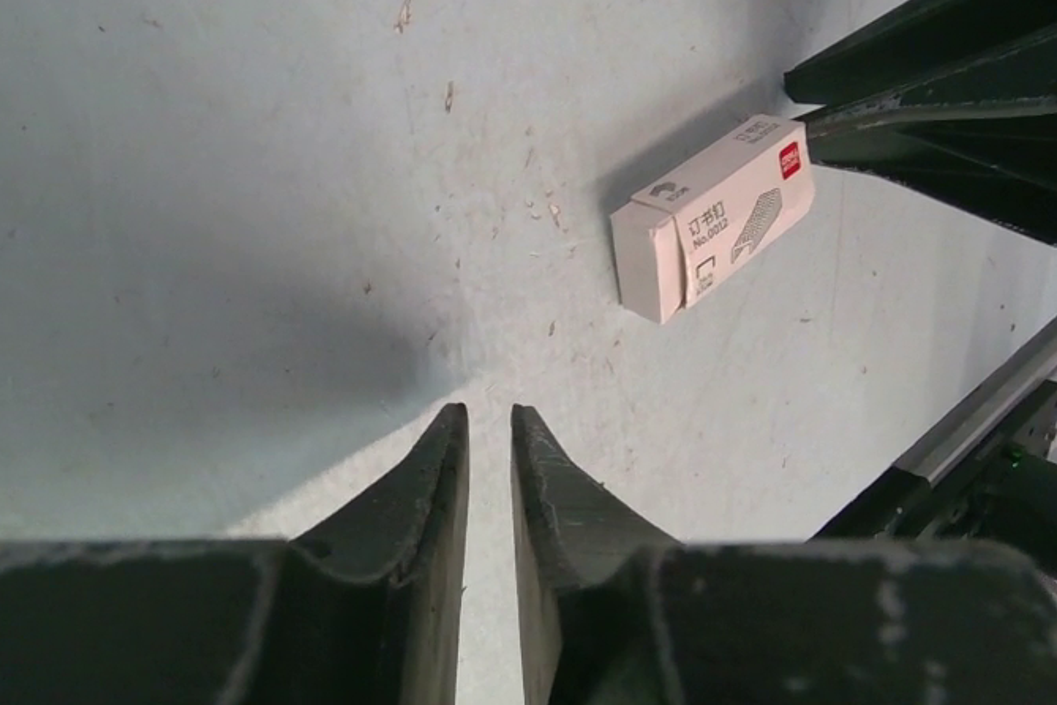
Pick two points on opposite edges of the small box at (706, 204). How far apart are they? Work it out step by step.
Actual span: about 3.2 cm
Endpoints: (681, 164), (744, 263)
Apparent span = sqrt((744 - 681)^2 + (263 - 164)^2) = 117 px
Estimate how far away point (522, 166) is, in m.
0.15
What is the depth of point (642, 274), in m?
0.17
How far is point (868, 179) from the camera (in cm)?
24.7
